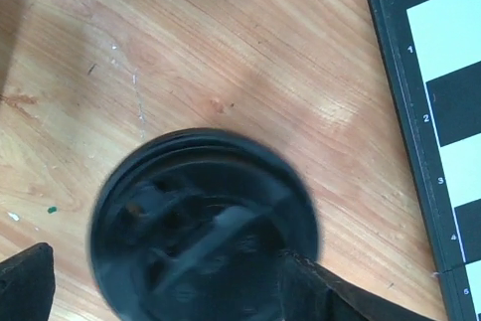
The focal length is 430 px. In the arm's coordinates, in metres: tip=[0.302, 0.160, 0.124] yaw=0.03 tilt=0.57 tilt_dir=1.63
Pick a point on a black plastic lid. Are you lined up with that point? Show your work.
Black plastic lid: pixel (203, 210)
Going straight down, the gripper lands at: (165, 254)
Gap right in the picture: about 0.013 m
Gap up in the picture: about 0.021 m
Picture right, in the arm's axes = (cos(yaw), sin(yaw)) = (cos(0.03), sin(0.03)) = (1.000, 0.030)
Picture up, in the arm's axes = (-sin(yaw), cos(yaw)) = (-0.030, 1.000)
Move = gap right * picture right + gap up * picture up = 0.013 * (1.000, 0.030) + 0.021 * (-0.030, 1.000) = (0.012, 0.021) m
Target = tip + move = (0.302, 0.160) + (0.012, 0.021) = (0.314, 0.181) m
Length of the move = sqrt(0.012^2 + 0.021^2) = 0.024 m
Lined up (within 0.02 m)? 0.024 >= 0.02, so no
